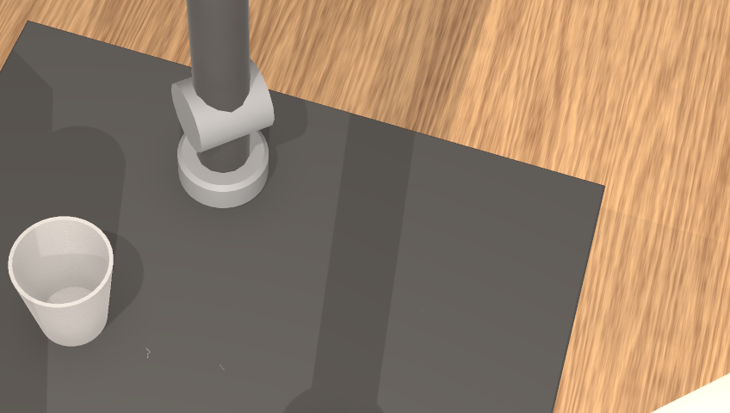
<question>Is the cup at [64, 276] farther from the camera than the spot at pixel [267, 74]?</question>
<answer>no</answer>
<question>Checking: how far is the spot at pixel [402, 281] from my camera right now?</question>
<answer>114.9cm</answer>
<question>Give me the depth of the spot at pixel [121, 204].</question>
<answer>116.4cm</answer>
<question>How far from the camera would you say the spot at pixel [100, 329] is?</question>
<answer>109.6cm</answer>
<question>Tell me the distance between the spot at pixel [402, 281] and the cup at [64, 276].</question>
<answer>27.8cm</answer>
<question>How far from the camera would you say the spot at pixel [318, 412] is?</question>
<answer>108.4cm</answer>
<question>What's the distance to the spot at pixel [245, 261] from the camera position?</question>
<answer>114.7cm</answer>
